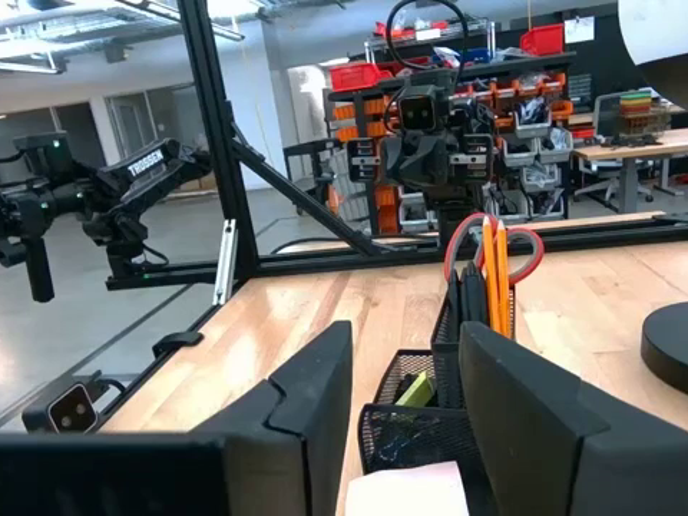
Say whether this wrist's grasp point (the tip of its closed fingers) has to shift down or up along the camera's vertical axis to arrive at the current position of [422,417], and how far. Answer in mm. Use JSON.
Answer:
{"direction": "down", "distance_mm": 94}

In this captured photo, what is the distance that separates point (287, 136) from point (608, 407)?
5441mm

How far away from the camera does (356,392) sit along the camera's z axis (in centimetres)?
43.6

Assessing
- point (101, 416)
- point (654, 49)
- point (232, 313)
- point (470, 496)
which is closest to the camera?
point (470, 496)

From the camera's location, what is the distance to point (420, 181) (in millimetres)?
535

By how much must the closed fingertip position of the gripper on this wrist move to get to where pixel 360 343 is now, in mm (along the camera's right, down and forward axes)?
(5, 77, 416)

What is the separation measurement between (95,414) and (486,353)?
46.4 centimetres

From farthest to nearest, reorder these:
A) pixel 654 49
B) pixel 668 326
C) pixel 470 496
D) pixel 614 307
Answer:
pixel 614 307 > pixel 668 326 > pixel 654 49 > pixel 470 496

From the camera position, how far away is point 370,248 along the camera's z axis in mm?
767

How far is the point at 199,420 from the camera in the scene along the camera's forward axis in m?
0.43

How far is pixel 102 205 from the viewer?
0.80 metres

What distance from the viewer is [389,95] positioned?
2341mm

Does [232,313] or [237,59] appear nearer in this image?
[232,313]

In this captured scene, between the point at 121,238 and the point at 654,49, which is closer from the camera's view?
the point at 654,49

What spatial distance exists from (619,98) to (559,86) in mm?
751

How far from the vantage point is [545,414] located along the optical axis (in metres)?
0.06

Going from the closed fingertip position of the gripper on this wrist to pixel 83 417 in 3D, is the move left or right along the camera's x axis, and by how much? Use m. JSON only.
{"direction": "left", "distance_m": 0.250}

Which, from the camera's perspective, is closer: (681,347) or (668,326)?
(681,347)

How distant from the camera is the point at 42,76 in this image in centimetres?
514.3

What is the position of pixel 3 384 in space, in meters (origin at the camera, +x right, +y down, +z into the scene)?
(-1.699, 0.634, 2.350)

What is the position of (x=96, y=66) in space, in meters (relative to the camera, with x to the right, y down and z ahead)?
(-2.705, -2.097, 5.143)

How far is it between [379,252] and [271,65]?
489.5cm

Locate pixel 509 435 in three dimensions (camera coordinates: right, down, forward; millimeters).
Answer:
(28, 29, 76)

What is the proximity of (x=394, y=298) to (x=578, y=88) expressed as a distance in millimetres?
3941

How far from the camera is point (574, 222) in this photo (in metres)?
0.79

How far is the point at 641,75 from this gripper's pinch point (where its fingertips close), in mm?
379

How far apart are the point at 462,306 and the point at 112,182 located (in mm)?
665
